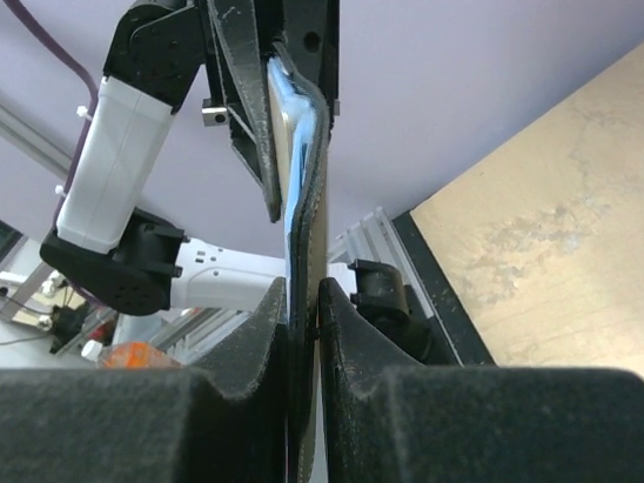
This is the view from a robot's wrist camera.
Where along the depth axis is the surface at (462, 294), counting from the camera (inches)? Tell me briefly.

24.1 inches, roughly.

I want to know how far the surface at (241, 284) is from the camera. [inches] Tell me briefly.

Close to 18.9 inches.

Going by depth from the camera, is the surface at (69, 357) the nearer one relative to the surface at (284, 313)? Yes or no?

No.

